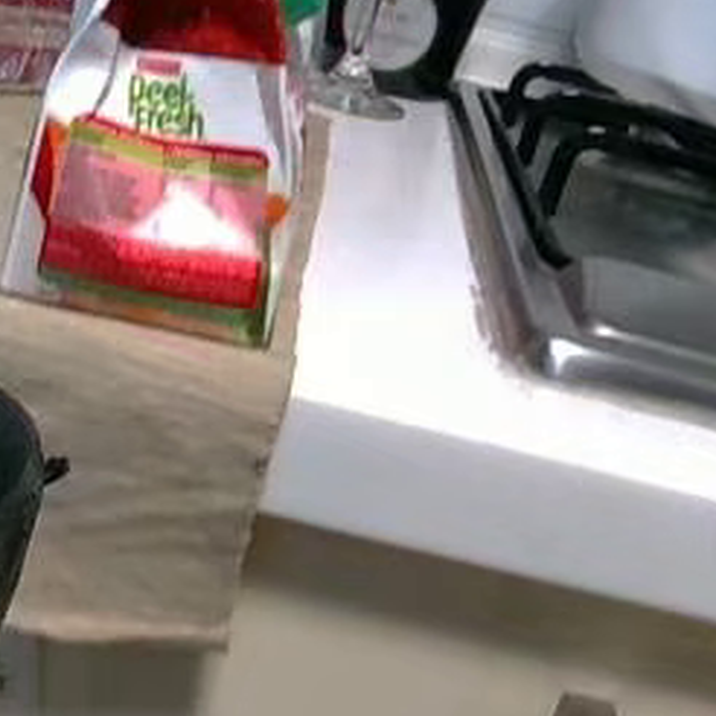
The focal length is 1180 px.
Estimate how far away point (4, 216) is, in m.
0.33
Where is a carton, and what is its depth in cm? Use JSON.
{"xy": [161, 146], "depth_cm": 27.6}
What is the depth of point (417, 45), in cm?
66.8
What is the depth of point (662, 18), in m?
0.56
